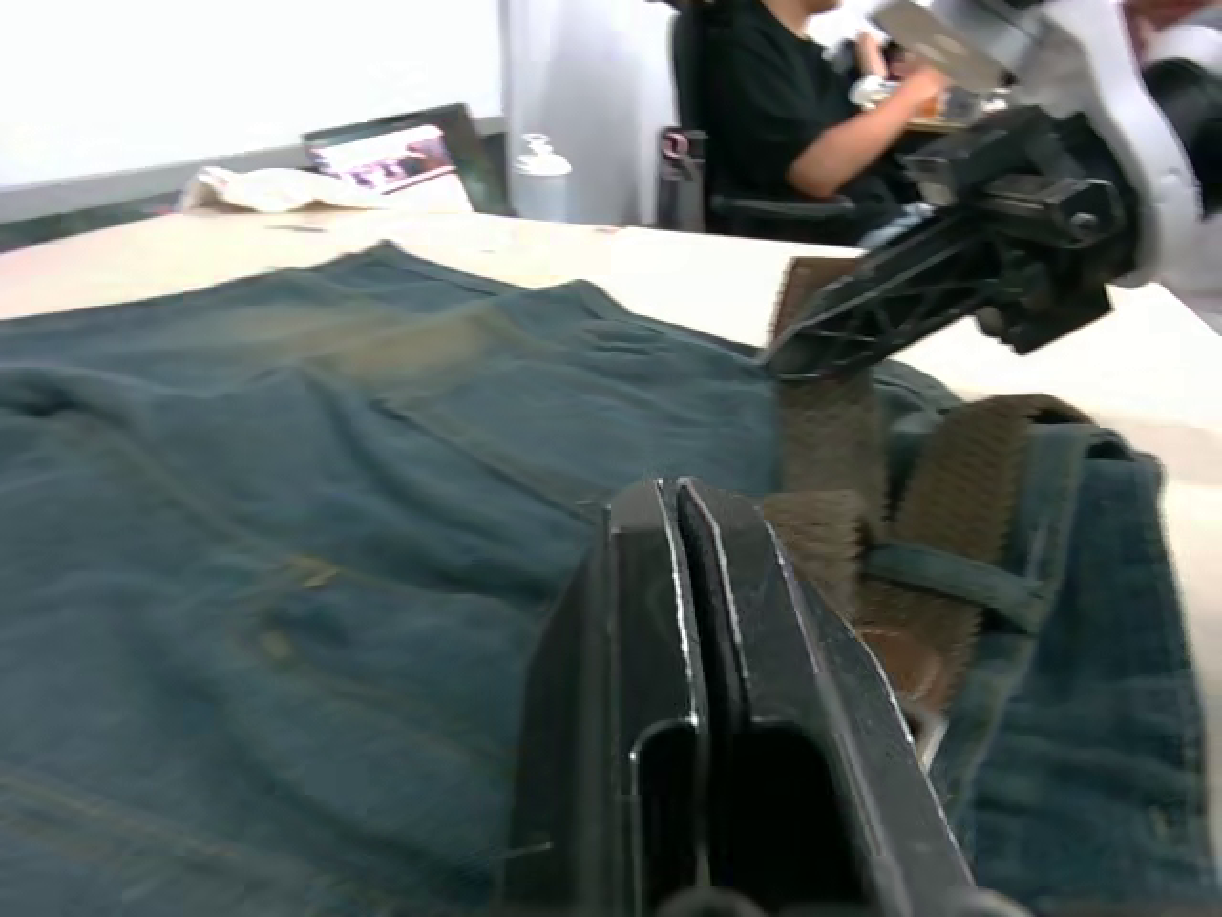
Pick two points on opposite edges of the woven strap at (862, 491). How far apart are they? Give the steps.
True size: about 6.7 cm
Opposite edges: (783, 453), (1001, 559)
Apparent size = sqrt((1001 - 783)^2 + (559 - 453)^2) = 242 px
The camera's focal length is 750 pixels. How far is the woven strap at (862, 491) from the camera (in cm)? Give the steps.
Depth = focal length * true size / apparent size = 750 * 6.7 / 242 = 20.8 cm
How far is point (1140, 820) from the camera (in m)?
0.143
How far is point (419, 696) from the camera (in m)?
0.172
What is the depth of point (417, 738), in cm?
16.3
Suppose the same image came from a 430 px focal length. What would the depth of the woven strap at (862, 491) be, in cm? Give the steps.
Depth = focal length * true size / apparent size = 430 * 6.7 / 242 = 11.9 cm
